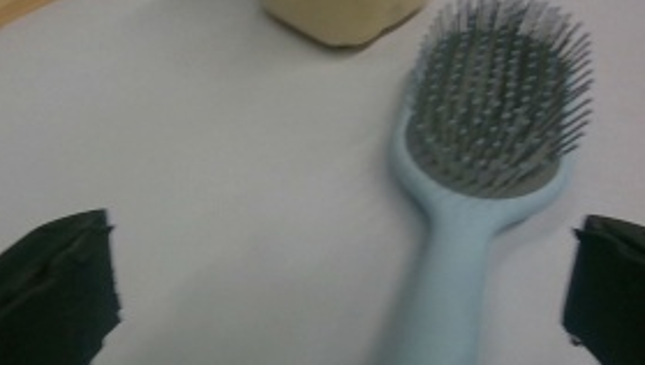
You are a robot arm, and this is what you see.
1. Determine the distance from the handle at column 435, row 345 to point column 398, row 47. Answer in centimeters. Use a full sentence.
The segment joining the handle at column 435, row 345 and point column 398, row 47 has a length of 17.6 cm.
2. Report the depth value at point column 623, row 262. Answer in centimeters. Use a full sentence.
Relative to the camera, point column 623, row 262 sits at a depth of 7.9 cm.
3. If I'm looking through this camera, how far away is the handle at column 435, row 345, in centimeters? Use a full sentence.
The distance from the camera to the handle at column 435, row 345 is 15.3 cm.
4. Camera distance of point column 509, row 91, in centimeters? Use a full sentence.
Point column 509, row 91 lies at roughly 20.5 cm from the camera.
5. Find the distance between point column 199, row 12 and the camera. Answer in centimeters. Tell me briefly.
Point column 199, row 12 is at a depth of 30.5 cm.
